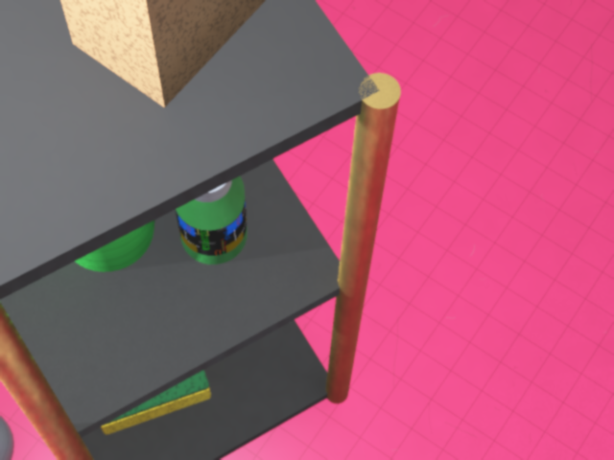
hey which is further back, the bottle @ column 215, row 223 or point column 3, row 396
point column 3, row 396

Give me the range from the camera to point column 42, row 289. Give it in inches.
31.4

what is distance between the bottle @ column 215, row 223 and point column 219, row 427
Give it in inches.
12.3

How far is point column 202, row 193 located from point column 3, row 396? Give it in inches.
20.9

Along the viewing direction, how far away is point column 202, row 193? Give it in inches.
22.5

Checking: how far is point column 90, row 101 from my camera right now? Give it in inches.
22.7

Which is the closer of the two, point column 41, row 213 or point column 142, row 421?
point column 41, row 213

